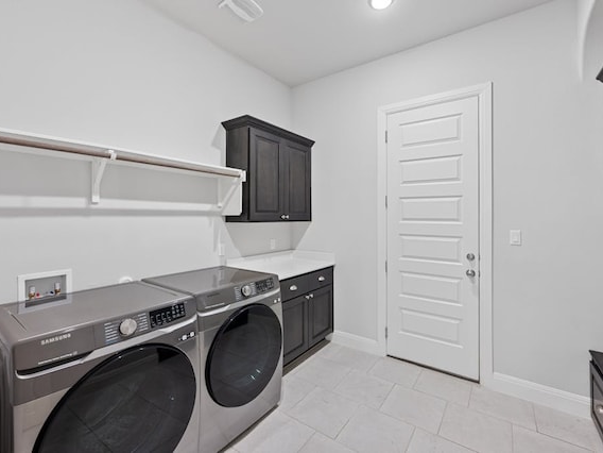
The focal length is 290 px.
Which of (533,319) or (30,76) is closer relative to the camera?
(30,76)

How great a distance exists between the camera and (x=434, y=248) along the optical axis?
8.11ft

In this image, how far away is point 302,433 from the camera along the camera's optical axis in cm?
183

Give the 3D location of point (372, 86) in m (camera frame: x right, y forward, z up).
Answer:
(0.70, 2.82, 1.38)

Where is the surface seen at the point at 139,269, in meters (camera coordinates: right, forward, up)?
(-1.12, 2.06, -0.30)

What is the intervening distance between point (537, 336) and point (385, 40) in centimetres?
266

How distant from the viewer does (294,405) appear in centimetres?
210

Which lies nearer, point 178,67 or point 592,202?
point 592,202

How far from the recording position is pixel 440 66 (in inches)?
95.6

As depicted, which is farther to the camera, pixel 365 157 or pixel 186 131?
pixel 365 157

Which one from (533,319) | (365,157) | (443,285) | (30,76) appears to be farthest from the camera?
(365,157)

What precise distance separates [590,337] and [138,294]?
289cm

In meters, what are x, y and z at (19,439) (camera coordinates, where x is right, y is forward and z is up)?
(-0.94, 1.01, -0.71)

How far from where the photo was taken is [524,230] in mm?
2082

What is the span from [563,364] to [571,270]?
26.1 inches

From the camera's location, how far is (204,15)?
2219 millimetres

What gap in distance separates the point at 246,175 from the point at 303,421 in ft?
6.19

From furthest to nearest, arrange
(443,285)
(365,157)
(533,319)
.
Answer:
(365,157), (443,285), (533,319)

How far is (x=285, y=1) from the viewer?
205cm

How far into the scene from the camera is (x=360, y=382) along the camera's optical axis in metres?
2.37

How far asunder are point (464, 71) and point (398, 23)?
2.17 ft

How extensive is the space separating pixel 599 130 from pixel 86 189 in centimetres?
331

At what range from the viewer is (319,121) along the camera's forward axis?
3211 mm
